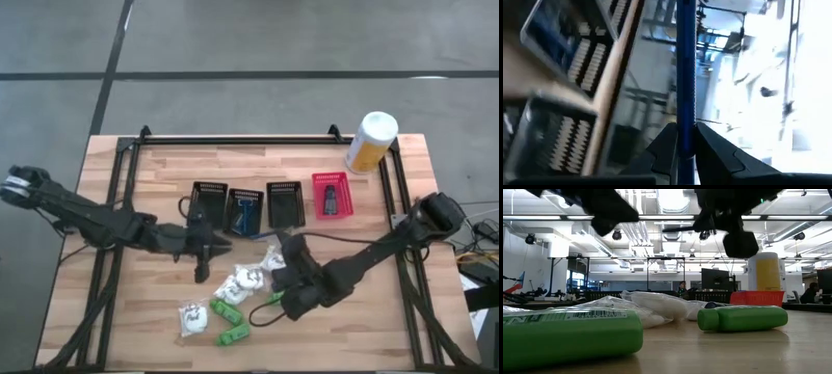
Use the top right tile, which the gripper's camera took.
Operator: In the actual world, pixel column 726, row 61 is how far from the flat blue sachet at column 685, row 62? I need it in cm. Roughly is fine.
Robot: about 373 cm
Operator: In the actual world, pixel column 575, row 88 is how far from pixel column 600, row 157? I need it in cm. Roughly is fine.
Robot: about 28 cm
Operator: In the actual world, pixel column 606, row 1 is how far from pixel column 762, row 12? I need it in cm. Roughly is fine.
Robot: about 378 cm
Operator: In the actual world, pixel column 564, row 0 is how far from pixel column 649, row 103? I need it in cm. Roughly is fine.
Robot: about 291 cm
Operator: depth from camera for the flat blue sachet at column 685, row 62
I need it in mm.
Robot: about 104 mm
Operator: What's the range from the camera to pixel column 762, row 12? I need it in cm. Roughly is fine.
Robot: about 351 cm
